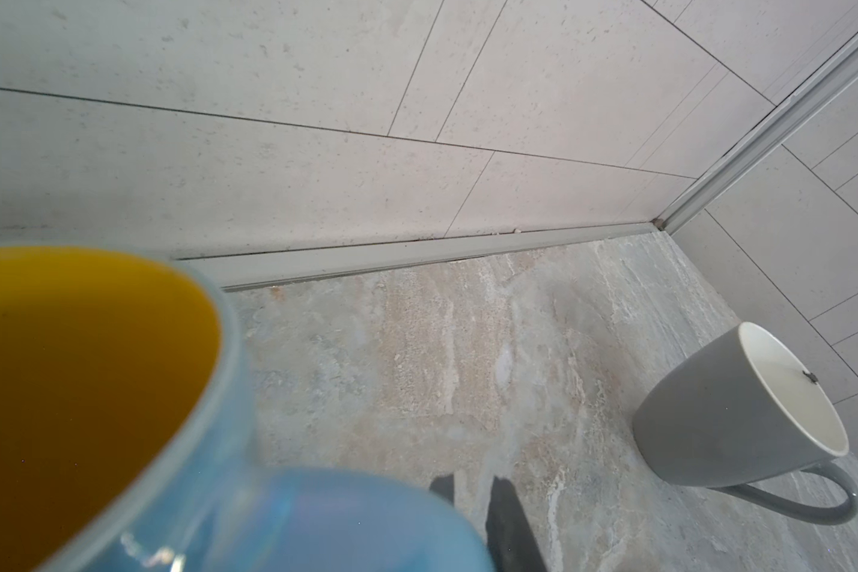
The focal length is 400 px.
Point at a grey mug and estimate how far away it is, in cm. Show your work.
Position in the image: (736, 420)
Edge pixels: (714, 489), (821, 388)
Apparent size = √((821 - 714)² + (489 - 388)²) = 147 px
Physical size ≈ 9.3 cm
Distance = focal length × physical size / apparent size = 400 × 9.3 / 147 = 25.3 cm
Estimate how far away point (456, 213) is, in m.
0.347
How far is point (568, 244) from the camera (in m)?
0.427
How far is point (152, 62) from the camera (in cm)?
15.5
